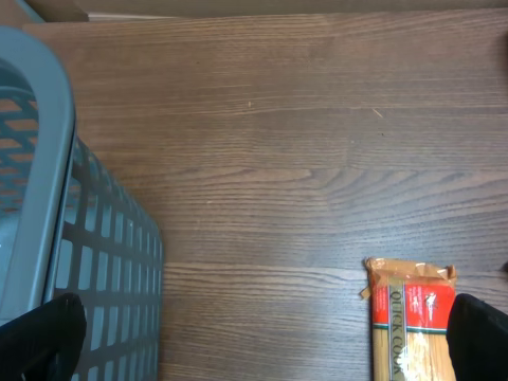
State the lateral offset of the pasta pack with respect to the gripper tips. Right 0.157 m.
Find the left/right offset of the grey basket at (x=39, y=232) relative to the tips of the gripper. Left 0.096 m.
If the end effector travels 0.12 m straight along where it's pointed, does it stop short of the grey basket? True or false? False.
